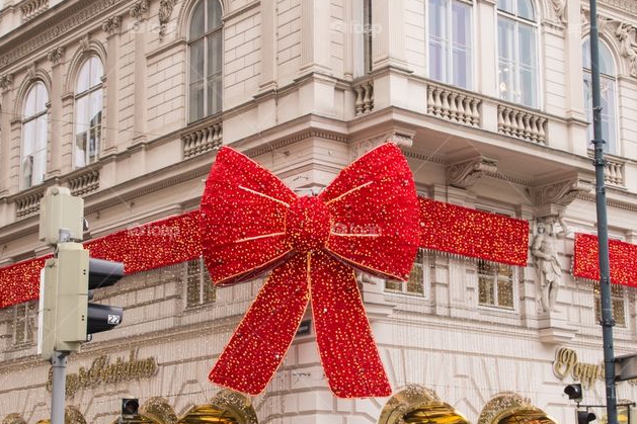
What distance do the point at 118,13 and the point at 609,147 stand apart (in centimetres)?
1203

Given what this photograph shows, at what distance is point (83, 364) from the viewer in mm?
29857

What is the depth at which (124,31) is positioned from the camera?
30.7 m

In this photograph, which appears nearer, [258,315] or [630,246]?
[258,315]

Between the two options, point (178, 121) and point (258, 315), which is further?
point (178, 121)

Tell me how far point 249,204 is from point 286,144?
2.00 m

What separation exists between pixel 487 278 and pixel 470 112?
364cm

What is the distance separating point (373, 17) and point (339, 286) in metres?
5.42

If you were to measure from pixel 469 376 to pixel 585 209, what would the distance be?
18.4 ft

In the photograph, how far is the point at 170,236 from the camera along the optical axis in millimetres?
27355

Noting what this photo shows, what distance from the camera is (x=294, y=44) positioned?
2561 centimetres

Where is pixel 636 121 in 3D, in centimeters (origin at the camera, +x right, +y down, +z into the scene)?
(767, -217, 3103)

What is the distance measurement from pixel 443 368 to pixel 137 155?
8.69 m

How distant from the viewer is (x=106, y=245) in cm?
2915

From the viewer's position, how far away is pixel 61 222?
36.4 feet

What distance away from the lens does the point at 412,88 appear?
24.8 meters

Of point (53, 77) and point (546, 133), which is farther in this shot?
point (53, 77)

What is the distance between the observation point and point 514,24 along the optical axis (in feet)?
91.5

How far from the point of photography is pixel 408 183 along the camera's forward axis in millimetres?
23538

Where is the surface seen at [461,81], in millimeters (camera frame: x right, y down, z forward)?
(2922, -2672, 26402)

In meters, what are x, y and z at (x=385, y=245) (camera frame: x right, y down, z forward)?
(1.21, 0.61, 23.29)
